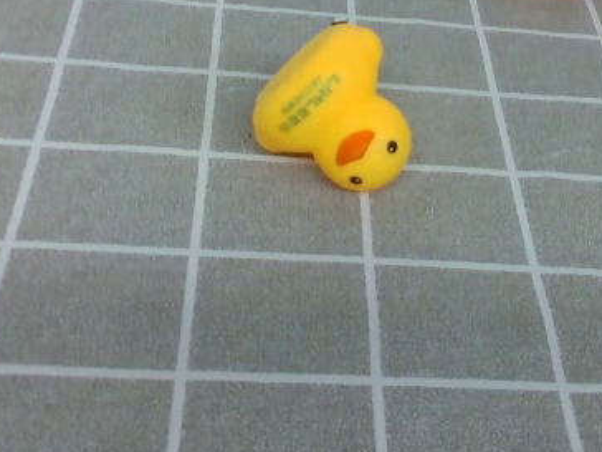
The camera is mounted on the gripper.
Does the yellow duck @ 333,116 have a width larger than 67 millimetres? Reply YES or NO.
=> NO
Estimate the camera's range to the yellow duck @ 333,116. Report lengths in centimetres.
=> Around 29.6 centimetres.
